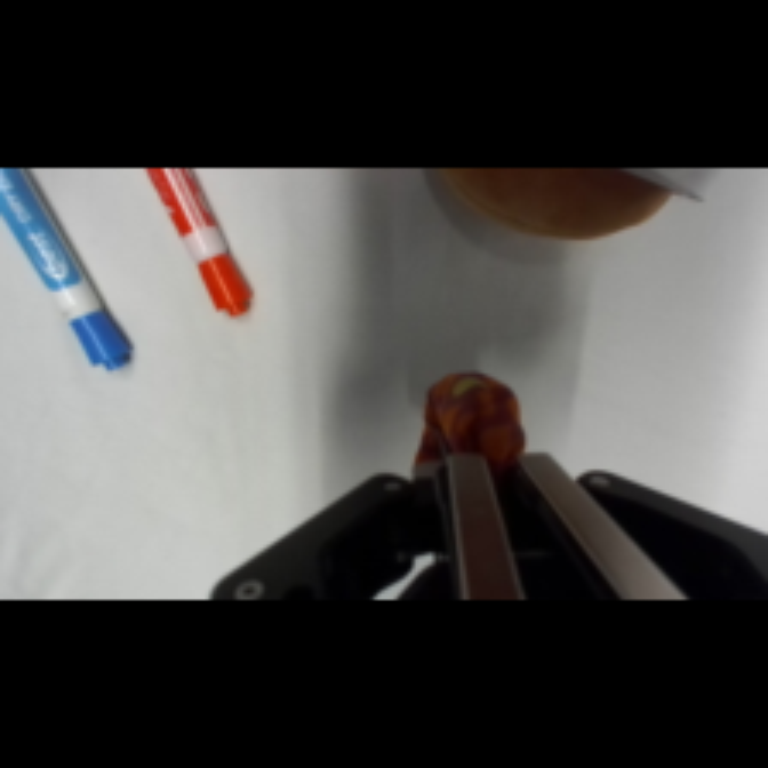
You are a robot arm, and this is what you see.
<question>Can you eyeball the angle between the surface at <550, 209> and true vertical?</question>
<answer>Approx. 45°</answer>
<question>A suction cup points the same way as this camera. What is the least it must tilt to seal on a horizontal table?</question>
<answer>Approx. 17°</answer>
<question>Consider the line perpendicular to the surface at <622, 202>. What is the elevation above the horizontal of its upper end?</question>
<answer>Approx. 57°</answer>
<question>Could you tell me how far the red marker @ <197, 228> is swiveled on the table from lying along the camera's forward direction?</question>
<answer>Approx. 25°</answer>
